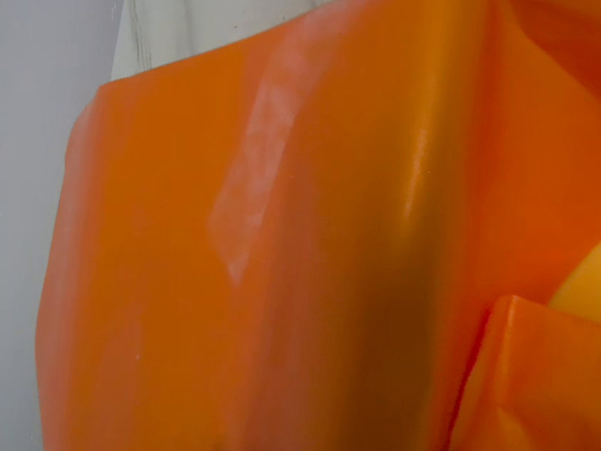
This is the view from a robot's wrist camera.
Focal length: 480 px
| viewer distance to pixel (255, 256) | 96 millimeters. |
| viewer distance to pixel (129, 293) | 130 millimeters. |
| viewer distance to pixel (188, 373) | 110 millimeters. |
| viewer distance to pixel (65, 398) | 148 millimeters. |
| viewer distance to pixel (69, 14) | 367 millimeters. |
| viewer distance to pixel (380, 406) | 72 millimeters. |
